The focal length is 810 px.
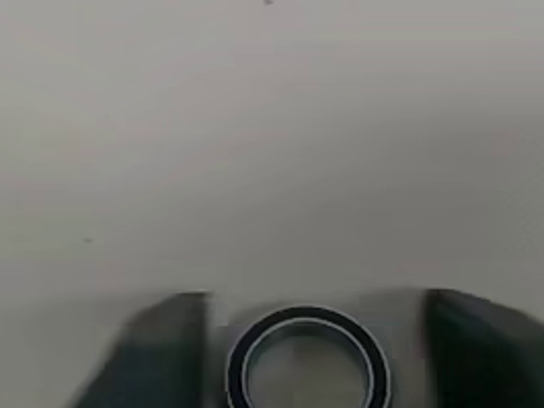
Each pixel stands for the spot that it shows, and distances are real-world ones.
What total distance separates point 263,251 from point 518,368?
0.04 m

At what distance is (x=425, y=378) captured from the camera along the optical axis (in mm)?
99

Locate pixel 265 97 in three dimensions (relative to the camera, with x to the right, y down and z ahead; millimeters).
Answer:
(-1, -16, 120)

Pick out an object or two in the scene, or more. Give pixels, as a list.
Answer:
- tiny washer ring (308, 382)

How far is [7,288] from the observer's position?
4.05 inches

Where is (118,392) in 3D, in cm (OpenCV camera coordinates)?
(-1.4, 1.7, 7.2)

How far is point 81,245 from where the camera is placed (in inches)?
4.19

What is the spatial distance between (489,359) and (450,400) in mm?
15

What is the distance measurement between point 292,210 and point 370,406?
28 millimetres

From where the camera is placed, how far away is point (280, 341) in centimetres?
10.1

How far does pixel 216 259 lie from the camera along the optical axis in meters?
0.10

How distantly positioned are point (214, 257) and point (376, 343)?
2.3cm

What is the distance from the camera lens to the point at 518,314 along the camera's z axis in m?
0.09

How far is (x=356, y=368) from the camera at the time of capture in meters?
0.10

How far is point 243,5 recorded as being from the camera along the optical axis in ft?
0.43
